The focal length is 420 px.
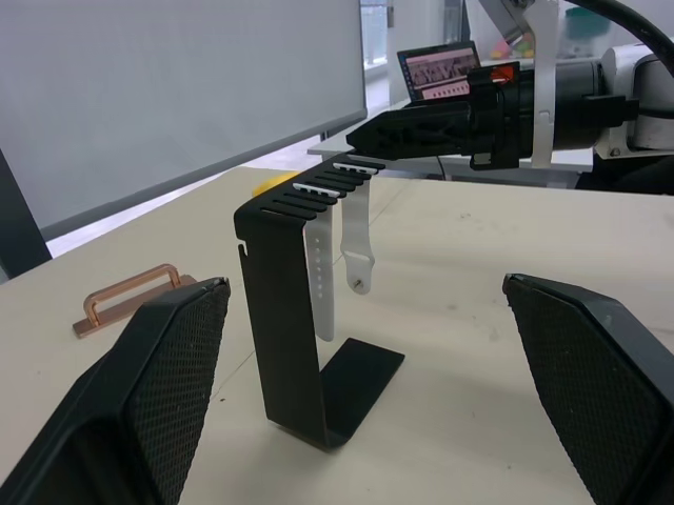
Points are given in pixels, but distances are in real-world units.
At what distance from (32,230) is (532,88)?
2.516 feet

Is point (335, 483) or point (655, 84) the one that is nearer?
point (655, 84)

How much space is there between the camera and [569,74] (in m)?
0.22

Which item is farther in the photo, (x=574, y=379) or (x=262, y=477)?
(x=262, y=477)

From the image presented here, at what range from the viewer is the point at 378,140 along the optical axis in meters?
0.25

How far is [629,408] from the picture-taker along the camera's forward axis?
61 millimetres

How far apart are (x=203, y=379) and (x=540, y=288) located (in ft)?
0.23

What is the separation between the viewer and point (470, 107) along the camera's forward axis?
0.22 m

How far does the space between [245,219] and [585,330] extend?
0.17 meters

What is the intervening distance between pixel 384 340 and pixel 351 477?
0.13 metres

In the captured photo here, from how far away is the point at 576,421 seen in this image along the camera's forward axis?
2.90 inches

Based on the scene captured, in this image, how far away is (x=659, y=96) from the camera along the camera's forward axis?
8.14 inches

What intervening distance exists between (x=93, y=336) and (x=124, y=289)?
0.06 metres

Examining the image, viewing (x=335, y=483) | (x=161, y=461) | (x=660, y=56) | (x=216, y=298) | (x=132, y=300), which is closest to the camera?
(x=161, y=461)

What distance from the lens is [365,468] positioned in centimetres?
26.3

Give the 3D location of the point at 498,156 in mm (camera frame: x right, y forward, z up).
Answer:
(91, 230, 54)

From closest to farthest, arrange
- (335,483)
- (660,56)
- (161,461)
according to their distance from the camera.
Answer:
1. (161,461)
2. (660,56)
3. (335,483)

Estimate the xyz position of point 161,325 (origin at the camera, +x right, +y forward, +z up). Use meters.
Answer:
(-0.029, 0.070, -0.012)

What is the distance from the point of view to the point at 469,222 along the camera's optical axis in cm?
56.9

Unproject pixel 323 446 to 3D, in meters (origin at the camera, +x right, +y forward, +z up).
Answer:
(-0.008, 0.280, -0.131)

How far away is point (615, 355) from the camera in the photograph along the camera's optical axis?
0.06m

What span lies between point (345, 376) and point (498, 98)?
229 mm
